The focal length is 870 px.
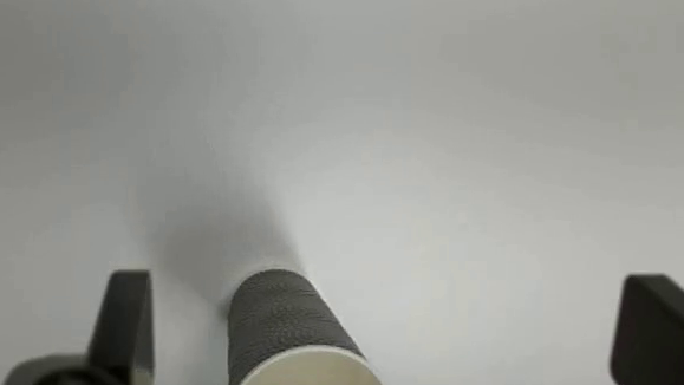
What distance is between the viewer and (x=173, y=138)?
535 millimetres

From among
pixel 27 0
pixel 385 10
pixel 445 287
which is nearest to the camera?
pixel 27 0

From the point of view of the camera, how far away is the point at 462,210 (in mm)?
599

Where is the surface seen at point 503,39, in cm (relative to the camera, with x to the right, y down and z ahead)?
(10.0, -9.6, 56.5)

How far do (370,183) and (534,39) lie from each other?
0.137 meters

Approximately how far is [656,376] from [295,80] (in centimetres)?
40.9

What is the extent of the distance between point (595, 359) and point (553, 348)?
1.41 inches

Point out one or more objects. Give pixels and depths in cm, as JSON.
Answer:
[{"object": "mug", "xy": [278, 318], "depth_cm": 48.2}]

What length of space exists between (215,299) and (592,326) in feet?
0.905

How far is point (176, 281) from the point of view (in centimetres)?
56.8

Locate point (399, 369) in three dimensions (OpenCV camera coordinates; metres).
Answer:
(0.040, 0.127, 0.630)

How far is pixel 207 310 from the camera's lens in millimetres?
580

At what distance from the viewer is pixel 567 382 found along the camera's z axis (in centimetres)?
66.7

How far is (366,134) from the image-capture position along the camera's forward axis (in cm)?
56.5

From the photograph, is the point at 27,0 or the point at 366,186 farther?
the point at 366,186

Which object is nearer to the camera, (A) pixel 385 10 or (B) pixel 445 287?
(A) pixel 385 10

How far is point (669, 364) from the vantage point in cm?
15.0

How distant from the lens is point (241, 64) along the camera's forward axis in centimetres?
53.1
